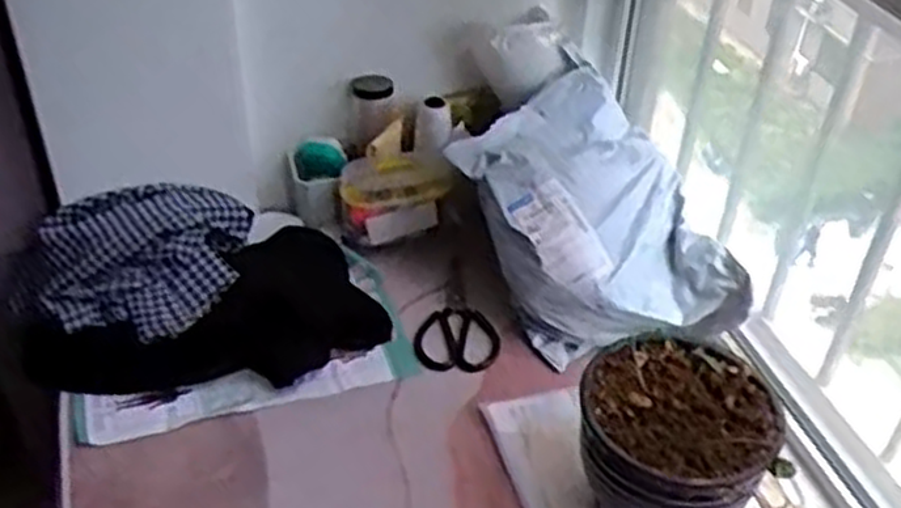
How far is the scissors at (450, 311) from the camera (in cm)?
118.1
